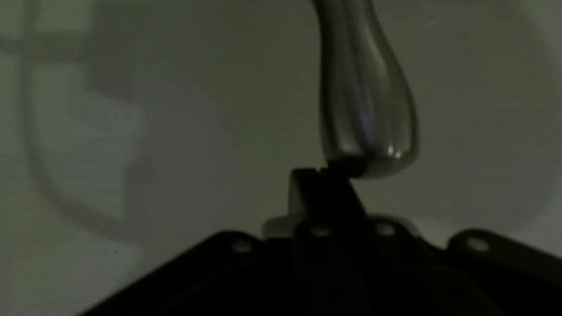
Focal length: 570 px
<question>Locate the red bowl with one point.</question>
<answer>Red bowl not visible.</answer>
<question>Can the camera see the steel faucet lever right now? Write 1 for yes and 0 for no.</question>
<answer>1</answer>
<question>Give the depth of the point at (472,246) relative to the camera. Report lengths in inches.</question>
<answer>Approx. 4.9 inches.</answer>
